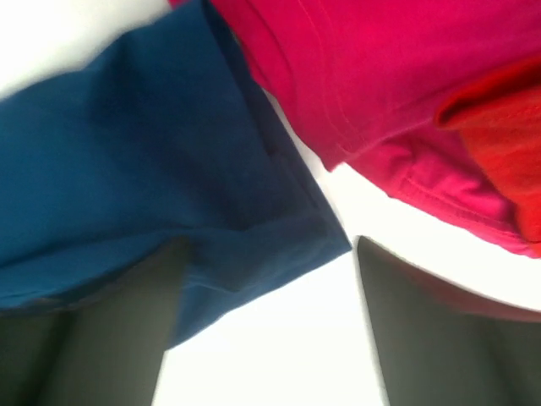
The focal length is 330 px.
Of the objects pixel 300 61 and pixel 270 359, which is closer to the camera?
pixel 300 61

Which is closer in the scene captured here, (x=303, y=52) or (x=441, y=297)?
(x=441, y=297)

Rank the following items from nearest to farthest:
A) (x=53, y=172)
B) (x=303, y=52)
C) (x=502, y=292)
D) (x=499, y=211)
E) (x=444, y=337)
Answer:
(x=444, y=337) < (x=303, y=52) < (x=53, y=172) < (x=499, y=211) < (x=502, y=292)

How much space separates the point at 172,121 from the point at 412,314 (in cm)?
12.9

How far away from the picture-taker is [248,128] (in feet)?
0.532

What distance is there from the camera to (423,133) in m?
0.163

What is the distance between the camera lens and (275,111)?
16.3 centimetres

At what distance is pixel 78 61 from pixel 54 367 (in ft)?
0.472

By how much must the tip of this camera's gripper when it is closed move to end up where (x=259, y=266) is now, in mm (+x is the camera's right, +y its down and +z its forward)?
(-5, 13, 21)

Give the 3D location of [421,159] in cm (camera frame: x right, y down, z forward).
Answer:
(7.5, -2.4, 16.4)

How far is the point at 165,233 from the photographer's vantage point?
0.167 meters

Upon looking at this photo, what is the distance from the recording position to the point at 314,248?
185mm

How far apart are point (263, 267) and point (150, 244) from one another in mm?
59

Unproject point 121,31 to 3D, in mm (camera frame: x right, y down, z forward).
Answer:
(-69, -80, 149)

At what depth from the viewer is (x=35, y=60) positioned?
0.152 m

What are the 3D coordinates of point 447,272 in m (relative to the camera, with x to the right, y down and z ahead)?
(0.124, 0.046, 0.230)

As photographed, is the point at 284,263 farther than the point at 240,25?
Yes

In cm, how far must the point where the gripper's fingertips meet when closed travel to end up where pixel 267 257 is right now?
2.3

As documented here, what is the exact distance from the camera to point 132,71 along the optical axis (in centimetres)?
14.5

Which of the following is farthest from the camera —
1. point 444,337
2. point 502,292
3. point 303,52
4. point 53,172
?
point 502,292

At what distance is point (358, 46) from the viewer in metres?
0.108

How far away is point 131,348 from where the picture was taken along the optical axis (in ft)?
0.303

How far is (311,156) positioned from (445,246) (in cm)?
11.4

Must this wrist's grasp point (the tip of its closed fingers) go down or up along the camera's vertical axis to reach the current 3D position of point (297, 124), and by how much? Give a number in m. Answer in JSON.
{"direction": "up", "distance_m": 0.052}

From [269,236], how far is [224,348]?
127 mm

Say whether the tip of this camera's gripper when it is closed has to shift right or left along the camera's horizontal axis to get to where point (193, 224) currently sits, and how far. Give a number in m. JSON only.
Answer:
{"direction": "left", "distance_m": 0.039}

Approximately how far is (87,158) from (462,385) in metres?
0.165
